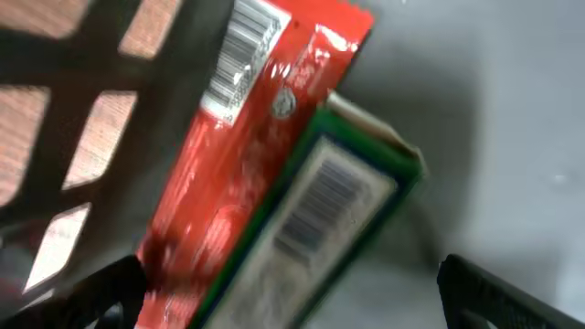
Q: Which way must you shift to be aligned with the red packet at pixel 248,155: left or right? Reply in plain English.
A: In this image, the red packet at pixel 248,155 sits on the gripper's left.
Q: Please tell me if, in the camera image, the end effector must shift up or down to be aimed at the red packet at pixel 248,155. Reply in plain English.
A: To face the red packet at pixel 248,155 head-on, the arm should shift in its camera frame up.
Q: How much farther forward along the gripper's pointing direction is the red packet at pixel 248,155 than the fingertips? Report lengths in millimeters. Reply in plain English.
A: Counting only the direction the gripper points, the red packet at pixel 248,155 is ahead of the jaw tips by 14 millimetres.
